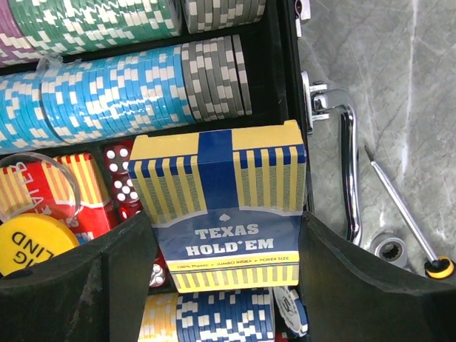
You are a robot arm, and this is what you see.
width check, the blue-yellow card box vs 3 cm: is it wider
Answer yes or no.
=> yes
